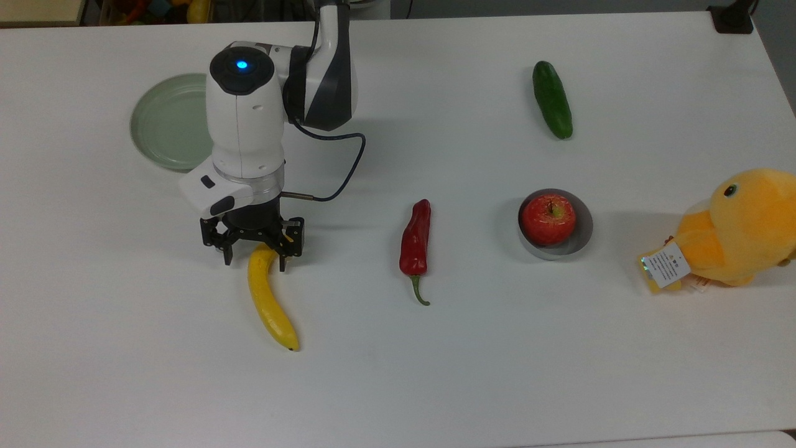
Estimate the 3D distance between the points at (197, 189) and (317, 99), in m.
0.184
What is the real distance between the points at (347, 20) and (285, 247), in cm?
33.6
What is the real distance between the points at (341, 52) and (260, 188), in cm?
19.7
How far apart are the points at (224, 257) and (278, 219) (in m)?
0.130
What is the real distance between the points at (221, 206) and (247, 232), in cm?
11.9
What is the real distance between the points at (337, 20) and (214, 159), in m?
0.228
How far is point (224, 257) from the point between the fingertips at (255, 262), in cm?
4.8
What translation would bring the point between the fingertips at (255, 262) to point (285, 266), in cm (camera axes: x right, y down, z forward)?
4.8, 0.5, -0.7
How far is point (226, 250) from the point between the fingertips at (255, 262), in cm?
5.5
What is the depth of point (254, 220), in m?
0.738
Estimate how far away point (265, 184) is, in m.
0.690
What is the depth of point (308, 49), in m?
0.703
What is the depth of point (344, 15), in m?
0.685
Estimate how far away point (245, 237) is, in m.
0.801
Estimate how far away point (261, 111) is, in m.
0.611
